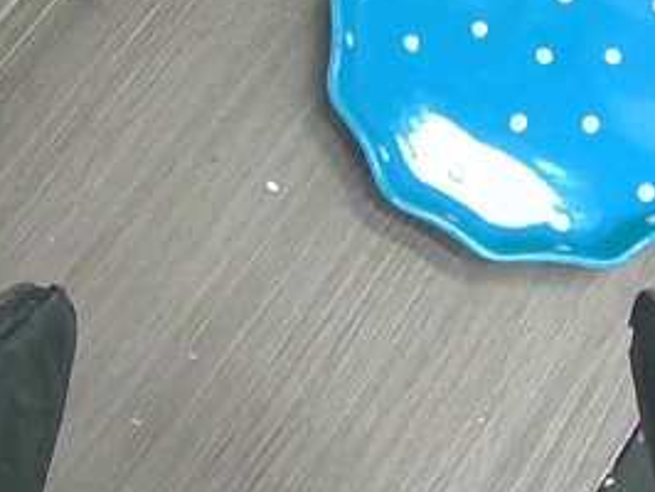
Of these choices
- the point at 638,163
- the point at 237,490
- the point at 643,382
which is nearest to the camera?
the point at 643,382

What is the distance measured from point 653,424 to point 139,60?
33.9 cm

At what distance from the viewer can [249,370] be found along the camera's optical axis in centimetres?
40.9

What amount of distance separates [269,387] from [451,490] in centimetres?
8.7

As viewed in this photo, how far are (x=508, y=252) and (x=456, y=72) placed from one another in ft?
0.282

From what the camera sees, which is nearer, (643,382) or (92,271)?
(643,382)

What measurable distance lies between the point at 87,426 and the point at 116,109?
0.135 m

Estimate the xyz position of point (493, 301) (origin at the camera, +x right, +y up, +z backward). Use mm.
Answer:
(73, -24, -423)

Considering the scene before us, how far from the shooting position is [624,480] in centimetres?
41.2

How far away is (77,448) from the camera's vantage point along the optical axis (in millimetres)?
399

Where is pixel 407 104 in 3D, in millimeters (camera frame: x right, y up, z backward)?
(36, 63, -425)

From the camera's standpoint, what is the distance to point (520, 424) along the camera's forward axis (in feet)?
1.357

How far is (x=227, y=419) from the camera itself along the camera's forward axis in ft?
1.329

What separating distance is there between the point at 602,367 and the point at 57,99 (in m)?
0.265

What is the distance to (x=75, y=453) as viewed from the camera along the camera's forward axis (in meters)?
0.398

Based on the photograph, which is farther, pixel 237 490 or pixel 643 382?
pixel 237 490

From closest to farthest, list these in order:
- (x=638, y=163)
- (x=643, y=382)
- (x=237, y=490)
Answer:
(x=643, y=382) < (x=237, y=490) < (x=638, y=163)

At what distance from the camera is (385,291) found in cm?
41.9

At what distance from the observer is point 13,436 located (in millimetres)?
126

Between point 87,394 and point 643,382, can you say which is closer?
point 643,382

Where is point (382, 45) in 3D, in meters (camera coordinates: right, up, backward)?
(0.025, 0.090, -0.428)

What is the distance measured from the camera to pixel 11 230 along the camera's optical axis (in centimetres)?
41.2

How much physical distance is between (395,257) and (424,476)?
9.3 cm
